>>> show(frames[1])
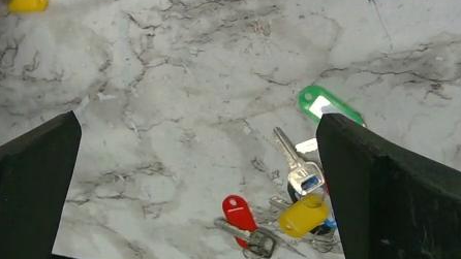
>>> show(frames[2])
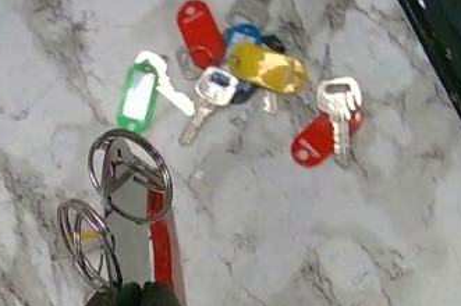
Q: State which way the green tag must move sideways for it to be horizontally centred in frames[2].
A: right
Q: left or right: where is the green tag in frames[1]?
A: right
